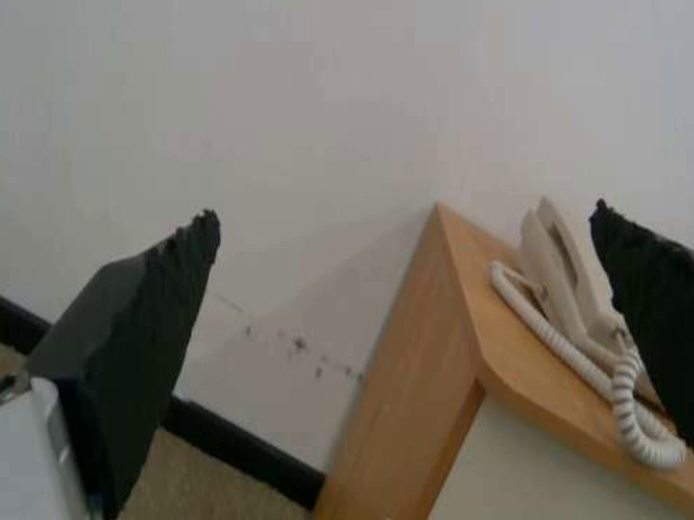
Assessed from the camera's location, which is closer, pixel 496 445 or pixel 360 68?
pixel 496 445

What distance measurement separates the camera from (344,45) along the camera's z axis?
0.596 metres

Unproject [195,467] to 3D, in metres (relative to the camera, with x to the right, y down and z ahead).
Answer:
(-0.239, 0.248, 0.754)

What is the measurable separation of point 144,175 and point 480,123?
0.477m

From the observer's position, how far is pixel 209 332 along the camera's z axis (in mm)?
733

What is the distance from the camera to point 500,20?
57.4cm

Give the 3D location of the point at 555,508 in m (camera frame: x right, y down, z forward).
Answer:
(0.168, 0.150, 0.365)

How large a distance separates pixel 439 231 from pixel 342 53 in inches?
8.57

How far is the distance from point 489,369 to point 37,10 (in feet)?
2.158

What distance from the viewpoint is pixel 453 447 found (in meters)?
0.366

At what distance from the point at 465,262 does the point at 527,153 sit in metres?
0.199

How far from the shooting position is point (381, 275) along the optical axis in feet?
2.254

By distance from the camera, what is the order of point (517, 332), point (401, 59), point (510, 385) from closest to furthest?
point (510, 385)
point (517, 332)
point (401, 59)

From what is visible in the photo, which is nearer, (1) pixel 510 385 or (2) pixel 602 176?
(1) pixel 510 385

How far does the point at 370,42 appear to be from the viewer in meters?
0.592

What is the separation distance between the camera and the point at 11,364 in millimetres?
718

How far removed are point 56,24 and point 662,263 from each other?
2.377 feet

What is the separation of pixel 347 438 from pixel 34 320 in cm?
50.4

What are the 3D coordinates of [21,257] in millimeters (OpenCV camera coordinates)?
(-490, -4, 716)

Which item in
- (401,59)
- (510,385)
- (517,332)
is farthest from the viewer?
(401,59)

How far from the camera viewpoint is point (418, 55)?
59.4 centimetres

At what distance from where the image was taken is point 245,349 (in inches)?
29.07
